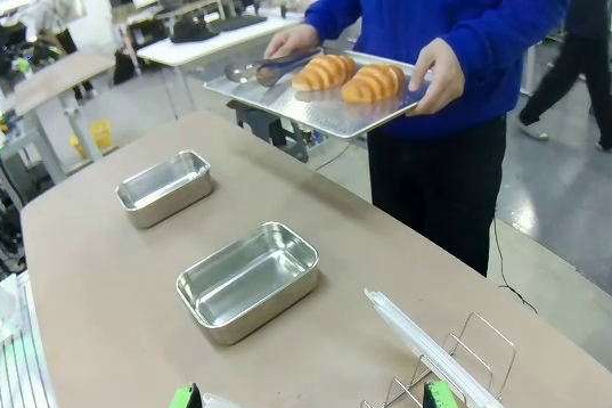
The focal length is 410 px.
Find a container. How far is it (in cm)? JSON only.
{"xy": [256, 277], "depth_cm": 62.4}
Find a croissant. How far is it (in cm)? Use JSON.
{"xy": [331, 70], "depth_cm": 66.5}
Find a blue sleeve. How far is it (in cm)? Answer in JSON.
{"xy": [490, 41], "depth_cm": 50.5}
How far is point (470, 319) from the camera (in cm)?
49.9
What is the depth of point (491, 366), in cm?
44.6
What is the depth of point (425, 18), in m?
0.597
